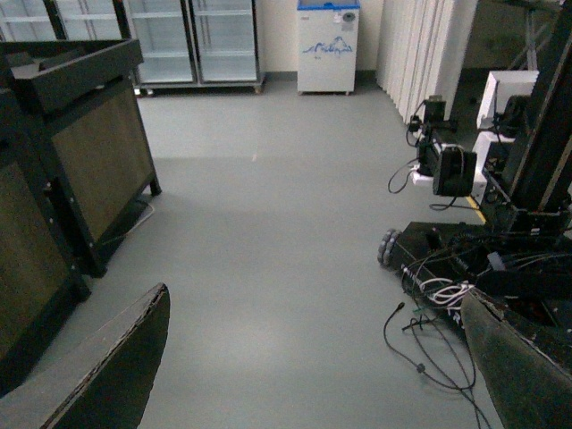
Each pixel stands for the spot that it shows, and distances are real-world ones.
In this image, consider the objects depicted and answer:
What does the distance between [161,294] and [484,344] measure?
0.084m

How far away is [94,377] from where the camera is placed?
6.6 centimetres

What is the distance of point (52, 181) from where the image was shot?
110.1cm

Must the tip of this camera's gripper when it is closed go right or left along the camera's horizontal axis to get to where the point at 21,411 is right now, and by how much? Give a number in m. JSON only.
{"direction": "left", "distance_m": 0.052}

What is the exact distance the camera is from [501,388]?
0.084m

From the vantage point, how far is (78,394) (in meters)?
0.063

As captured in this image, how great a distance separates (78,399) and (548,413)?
0.298 ft

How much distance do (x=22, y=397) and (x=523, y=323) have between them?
0.103m

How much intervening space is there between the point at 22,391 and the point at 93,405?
0.012 meters

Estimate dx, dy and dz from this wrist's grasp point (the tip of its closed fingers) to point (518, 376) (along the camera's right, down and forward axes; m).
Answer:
(0.044, 0.013, -0.022)

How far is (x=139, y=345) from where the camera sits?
0.266 ft

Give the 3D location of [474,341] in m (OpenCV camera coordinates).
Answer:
(0.049, 0.033, 0.093)

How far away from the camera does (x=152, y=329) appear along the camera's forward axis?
87 millimetres

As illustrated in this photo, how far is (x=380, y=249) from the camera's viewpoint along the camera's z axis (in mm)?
1254

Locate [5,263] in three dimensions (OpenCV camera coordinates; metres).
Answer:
(-0.741, 0.117, 0.930)

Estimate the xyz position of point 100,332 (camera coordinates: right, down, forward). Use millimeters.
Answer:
(-40, 25, 77)

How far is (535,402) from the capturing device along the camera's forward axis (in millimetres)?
75

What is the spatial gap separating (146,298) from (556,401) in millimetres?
92

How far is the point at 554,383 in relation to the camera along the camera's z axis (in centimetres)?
7.0

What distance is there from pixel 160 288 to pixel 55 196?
125.2 centimetres
